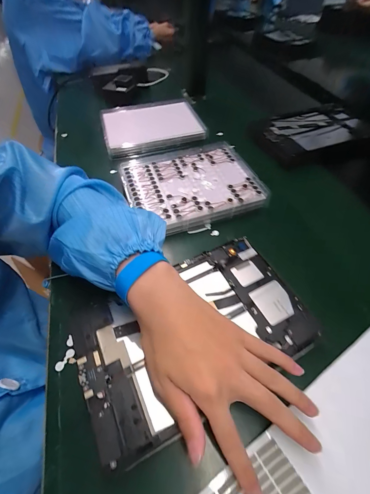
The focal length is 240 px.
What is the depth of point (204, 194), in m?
0.402
